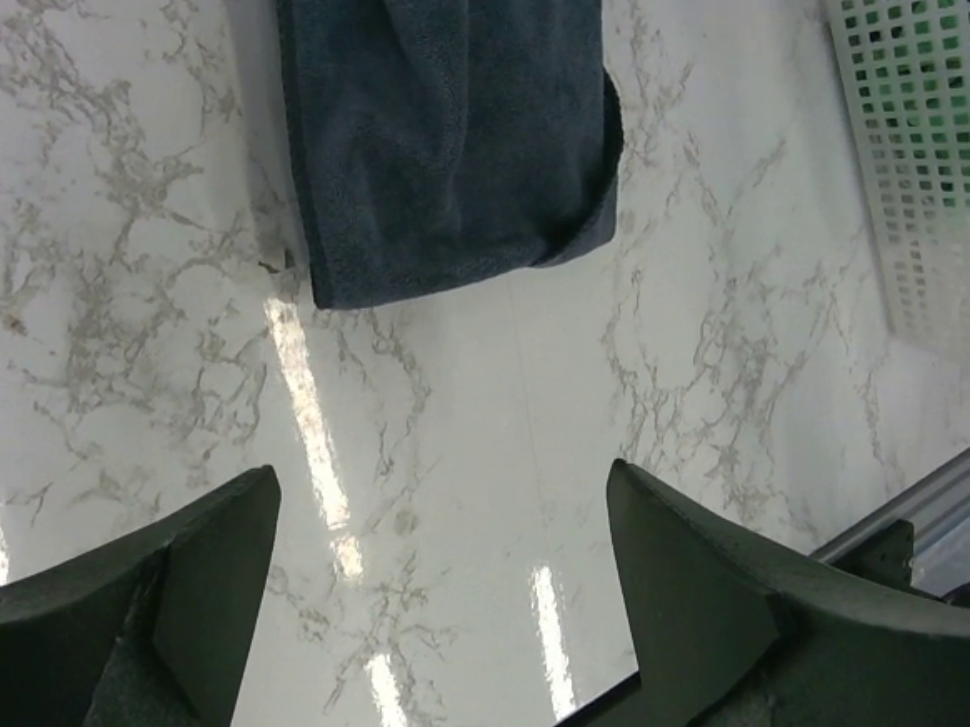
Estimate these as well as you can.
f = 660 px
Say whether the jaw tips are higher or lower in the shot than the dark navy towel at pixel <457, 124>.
lower
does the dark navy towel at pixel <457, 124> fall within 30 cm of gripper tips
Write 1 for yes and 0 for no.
1
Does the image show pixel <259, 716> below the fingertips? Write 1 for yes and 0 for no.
1
